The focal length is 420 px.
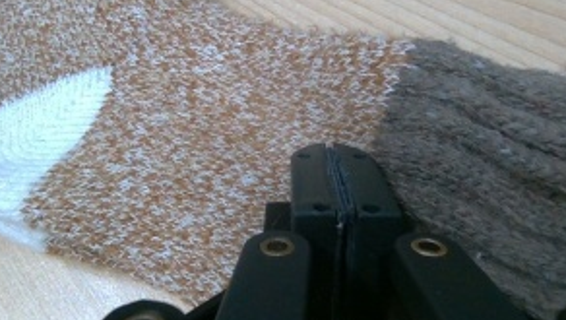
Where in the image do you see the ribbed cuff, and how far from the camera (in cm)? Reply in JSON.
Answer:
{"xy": [555, 154], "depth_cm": 10.2}

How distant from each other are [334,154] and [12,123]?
0.116m

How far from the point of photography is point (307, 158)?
98 mm

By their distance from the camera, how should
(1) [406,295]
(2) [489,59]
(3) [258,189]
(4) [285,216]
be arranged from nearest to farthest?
(1) [406,295], (4) [285,216], (3) [258,189], (2) [489,59]

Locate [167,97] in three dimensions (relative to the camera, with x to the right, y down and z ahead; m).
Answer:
(-0.038, -0.020, 0.139)

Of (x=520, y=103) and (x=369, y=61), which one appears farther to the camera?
(x=369, y=61)

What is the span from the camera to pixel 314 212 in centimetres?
7.7

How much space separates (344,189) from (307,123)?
44 millimetres

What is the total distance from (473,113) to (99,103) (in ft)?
0.387

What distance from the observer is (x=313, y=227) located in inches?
3.03

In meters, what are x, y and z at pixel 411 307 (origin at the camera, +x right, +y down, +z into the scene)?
(0.019, 0.022, 0.063)

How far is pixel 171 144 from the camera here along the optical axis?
0.416 ft

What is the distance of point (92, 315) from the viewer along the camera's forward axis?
0.395 feet

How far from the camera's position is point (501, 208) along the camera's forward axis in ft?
0.320

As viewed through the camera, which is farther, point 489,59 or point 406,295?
point 489,59

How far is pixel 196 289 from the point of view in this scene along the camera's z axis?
0.097m

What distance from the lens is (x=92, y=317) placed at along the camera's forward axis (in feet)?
0.394

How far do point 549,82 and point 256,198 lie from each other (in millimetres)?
88
